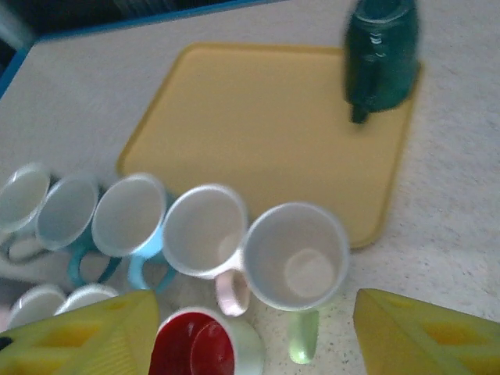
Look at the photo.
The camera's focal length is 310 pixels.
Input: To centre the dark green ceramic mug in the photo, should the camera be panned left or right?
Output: right
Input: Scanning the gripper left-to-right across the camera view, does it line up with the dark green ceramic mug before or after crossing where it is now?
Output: after
